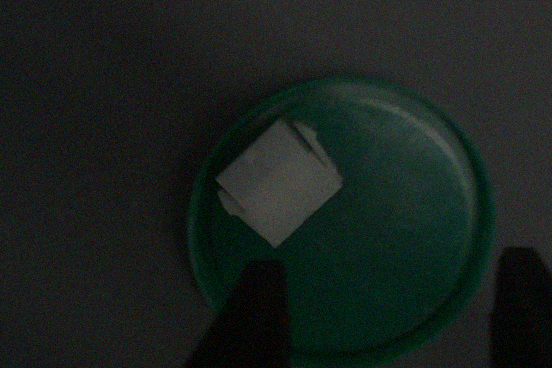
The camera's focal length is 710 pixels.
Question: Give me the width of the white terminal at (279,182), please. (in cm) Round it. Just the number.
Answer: 3

